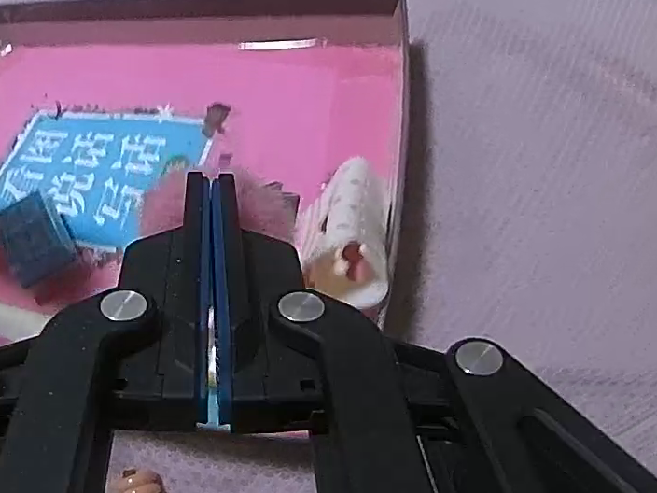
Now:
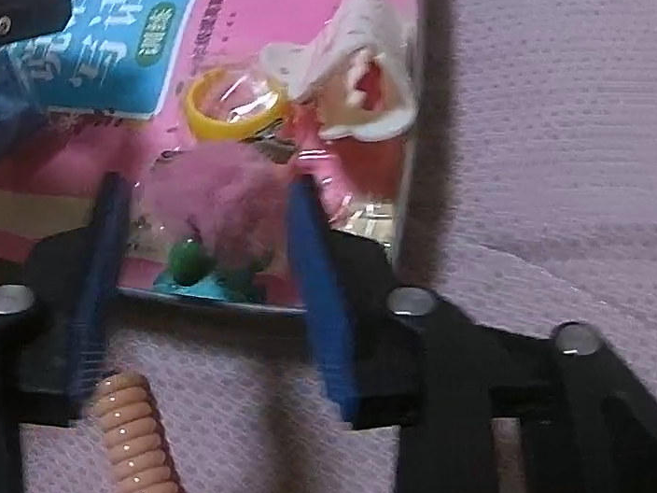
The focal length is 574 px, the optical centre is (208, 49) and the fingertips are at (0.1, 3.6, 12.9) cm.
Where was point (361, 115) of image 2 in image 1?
[345, 283]
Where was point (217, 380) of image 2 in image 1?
[219, 479]
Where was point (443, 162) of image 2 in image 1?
[410, 319]
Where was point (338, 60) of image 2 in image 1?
[328, 240]
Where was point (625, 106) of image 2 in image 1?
[572, 266]
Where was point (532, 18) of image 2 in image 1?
[498, 187]
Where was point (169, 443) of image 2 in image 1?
out of view
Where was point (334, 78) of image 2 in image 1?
[324, 253]
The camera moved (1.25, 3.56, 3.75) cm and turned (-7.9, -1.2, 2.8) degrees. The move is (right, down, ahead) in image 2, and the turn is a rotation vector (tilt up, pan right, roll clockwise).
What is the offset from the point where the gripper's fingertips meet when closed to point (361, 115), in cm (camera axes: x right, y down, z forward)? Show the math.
Same point in image 1: (345, 283)
Lens distortion: too large to triangulate
Depth: about 15.5 cm
Right of the camera: about 4.3 cm
Down from the camera: about 1.8 cm
From the fingertips = (right, down, depth) - fingertips = (4.3, 1.8, 15.5) - (0.1, 3.6, 12.9) = (4.2, -1.8, 2.6) cm
If I closed now, would that point be between the fingertips? no
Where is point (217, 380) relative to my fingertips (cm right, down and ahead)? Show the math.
Same point in image 1: (219, 479)
Lens distortion: too large to triangulate
Depth: about 15.6 cm
Right of the camera: about 0.3 cm
Down from the camera: about 10.2 cm
From the fingertips = (right, down, depth) - fingertips = (0.3, 10.2, 15.6) - (0.1, 3.6, 12.9) = (0.2, 6.6, 2.7) cm
If I closed now, would that point be between the fingertips? no
